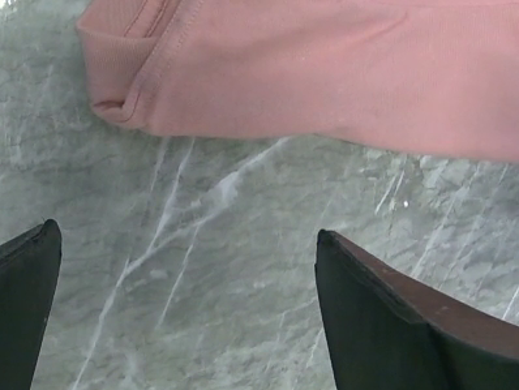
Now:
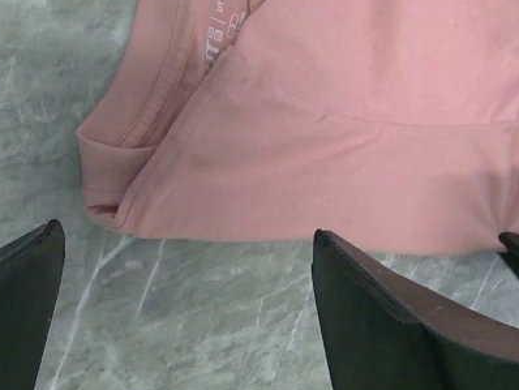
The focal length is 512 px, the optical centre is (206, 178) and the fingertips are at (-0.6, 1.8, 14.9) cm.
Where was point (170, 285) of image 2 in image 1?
[193, 295]
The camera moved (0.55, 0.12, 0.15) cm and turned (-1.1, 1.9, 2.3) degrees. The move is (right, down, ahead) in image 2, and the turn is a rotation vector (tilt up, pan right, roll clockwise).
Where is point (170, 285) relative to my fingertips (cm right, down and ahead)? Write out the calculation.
Same point in image 1: (193, 295)
Lens distortion: small
Without the rotation = (193, 295) rotated by (1.1, -1.9, -2.3) degrees = (181, 286)
Disparity in x = 181 - 170 = 11 px
Pixels from centre = 181 - 206 = -25 px
Depth = (focal length * move right - pixels from centre * move ahead) / disparity = (512 * 0.55 - (-25) * 0.15) / 11 = (281.6 - (-3.75)) / 11 = 285.35 / 11 = 25.9 cm
Right of the camera = (x - centre x) * depth / focal length = (170 - 206) * 25.9 / 512 = -1.8 cm
Down from the camera = (y - centre y) * depth / focal length = (285 - 178) * 25.9 / 512 = 5.4 cm
From the fingertips = (right, down, depth) - fingertips = (-1.8, 5.4, 25.9) - (-0.6, 1.8, 14.9) = (-1.2, 3.6, 11.0) cm
If I closed now, would that point be between the fingertips? no
